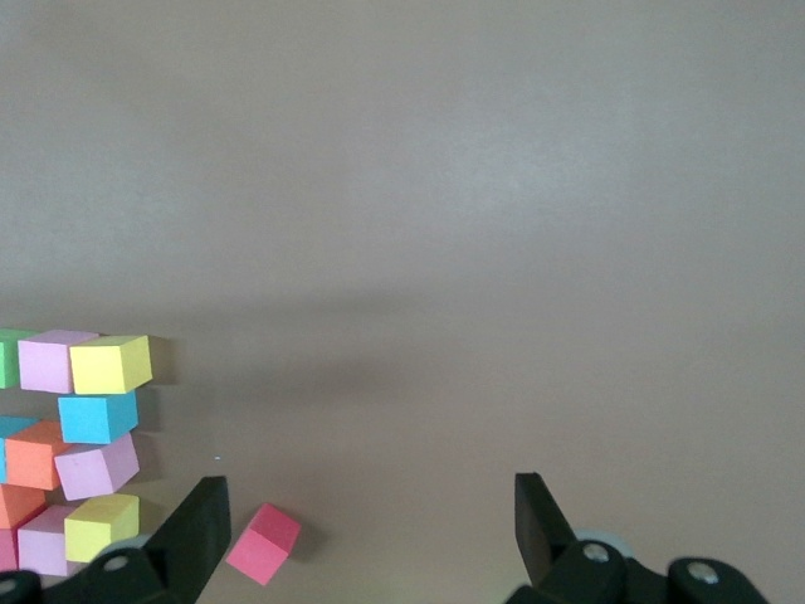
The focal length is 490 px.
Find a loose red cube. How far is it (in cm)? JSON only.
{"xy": [262, 545], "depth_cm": 60.6}
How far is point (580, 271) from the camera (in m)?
0.588
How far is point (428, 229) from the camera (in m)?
0.590
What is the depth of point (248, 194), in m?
0.594
